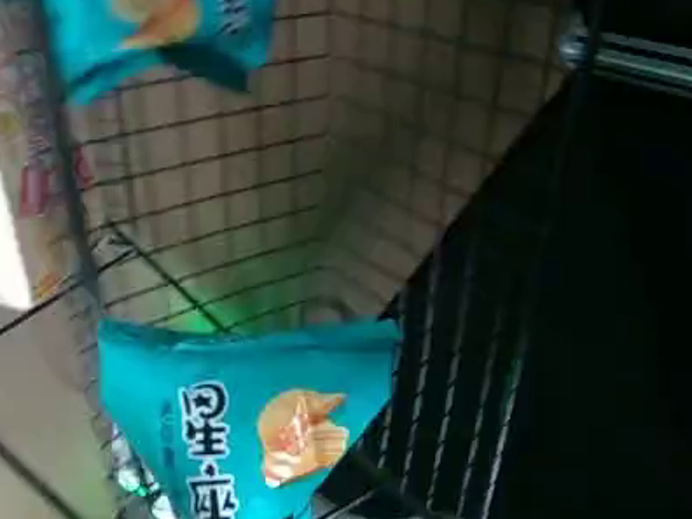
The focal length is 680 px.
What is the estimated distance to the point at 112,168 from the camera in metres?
0.554

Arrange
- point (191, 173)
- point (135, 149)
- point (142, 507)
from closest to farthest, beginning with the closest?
point (135, 149) < point (191, 173) < point (142, 507)

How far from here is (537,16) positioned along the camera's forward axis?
2.725 ft

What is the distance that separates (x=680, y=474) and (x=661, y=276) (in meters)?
0.204

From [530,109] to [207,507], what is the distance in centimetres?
85.7

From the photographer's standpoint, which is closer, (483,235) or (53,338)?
(53,338)

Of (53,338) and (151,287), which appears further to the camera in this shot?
(151,287)

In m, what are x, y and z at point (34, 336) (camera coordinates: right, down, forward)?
(-0.275, 0.068, 0.570)

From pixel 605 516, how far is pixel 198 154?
58.6 cm

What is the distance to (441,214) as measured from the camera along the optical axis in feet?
2.849

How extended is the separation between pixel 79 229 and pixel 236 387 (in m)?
0.254

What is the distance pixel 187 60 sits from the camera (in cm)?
14.9

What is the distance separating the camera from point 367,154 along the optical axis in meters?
0.744

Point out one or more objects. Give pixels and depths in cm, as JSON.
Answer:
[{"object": "teal chips packet", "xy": [245, 435], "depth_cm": 11.5}]

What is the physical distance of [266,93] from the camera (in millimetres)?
627

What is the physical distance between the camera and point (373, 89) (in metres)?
0.710

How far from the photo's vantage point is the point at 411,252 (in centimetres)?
86.4

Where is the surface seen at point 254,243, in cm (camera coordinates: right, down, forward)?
(-9.5, -1.6, 69.2)
